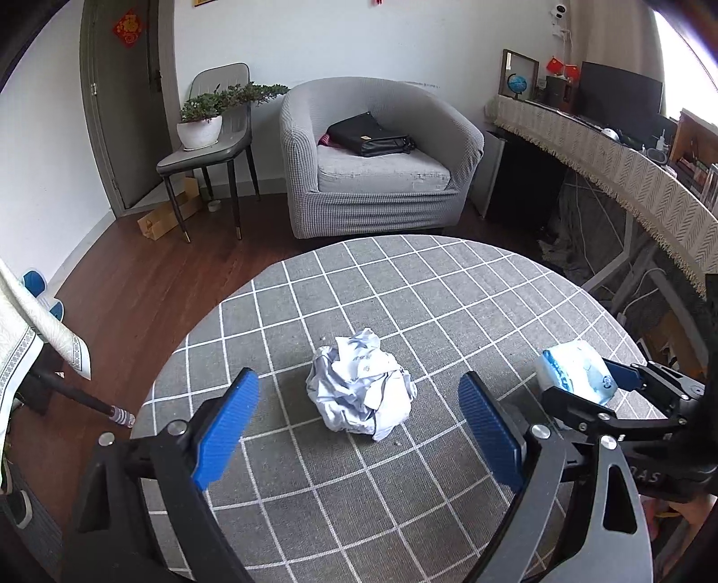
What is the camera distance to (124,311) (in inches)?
33.86

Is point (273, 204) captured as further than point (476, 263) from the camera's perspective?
Yes

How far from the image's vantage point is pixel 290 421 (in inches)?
6.10

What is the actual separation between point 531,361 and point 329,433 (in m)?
0.163

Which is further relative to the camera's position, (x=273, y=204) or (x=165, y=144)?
(x=165, y=144)

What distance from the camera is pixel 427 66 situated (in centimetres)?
99.3

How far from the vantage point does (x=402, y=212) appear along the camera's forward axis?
3.181ft

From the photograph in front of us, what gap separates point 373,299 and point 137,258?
4.874ft

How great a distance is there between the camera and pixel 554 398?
0.412 feet

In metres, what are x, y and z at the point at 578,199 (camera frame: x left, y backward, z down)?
(-1.195, -1.061, -0.529)

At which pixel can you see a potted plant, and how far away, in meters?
(202, 121), 0.865 meters

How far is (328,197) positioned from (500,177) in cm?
92.6

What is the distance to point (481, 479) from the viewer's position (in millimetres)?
127

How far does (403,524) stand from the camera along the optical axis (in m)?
0.112

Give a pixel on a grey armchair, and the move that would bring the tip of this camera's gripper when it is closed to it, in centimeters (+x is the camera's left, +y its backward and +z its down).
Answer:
(383, 176), offset (-9.1, -73.0, -43.7)

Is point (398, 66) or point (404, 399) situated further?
point (398, 66)

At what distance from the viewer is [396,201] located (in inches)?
36.41

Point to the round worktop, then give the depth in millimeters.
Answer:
(448,287), 241 millimeters

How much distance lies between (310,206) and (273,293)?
737mm

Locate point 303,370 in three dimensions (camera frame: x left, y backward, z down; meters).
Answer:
(0.037, -0.181, 0.050)
